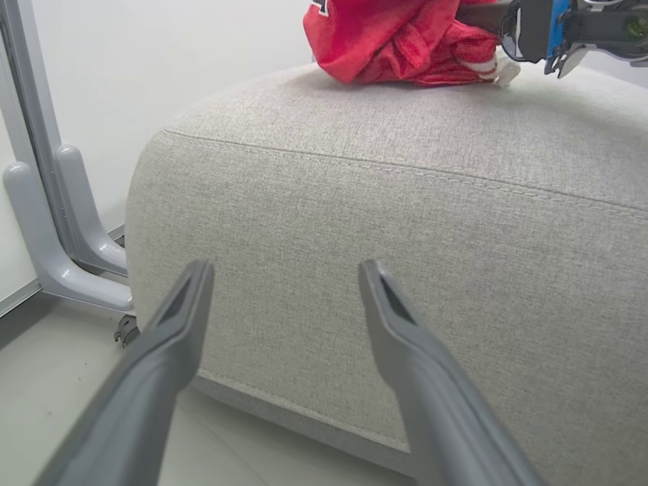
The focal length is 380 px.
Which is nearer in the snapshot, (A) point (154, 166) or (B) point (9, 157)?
(A) point (154, 166)

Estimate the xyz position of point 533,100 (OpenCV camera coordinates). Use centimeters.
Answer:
(15.6, -10.6, 29.1)

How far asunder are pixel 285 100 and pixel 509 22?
16.9 cm

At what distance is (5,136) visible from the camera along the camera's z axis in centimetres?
42.4

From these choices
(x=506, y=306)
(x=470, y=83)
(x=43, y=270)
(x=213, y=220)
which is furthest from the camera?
(x=43, y=270)

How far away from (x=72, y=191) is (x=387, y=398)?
51.6cm

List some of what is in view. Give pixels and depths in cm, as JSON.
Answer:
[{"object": "jersey", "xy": [398, 30], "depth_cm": 28.8}]

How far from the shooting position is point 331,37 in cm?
29.0

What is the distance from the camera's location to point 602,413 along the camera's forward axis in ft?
0.763

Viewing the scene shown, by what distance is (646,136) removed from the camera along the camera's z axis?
0.248m

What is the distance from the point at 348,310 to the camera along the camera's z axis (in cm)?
26.2

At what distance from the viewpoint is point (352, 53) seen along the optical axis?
0.294 meters

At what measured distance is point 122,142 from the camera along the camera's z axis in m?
0.613

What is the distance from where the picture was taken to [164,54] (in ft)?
2.152

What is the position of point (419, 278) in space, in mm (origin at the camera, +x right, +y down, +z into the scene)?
(58, 22, 239)

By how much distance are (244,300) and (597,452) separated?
25.4 centimetres

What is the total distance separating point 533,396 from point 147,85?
69.5cm

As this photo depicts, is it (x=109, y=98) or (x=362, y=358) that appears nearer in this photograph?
(x=362, y=358)
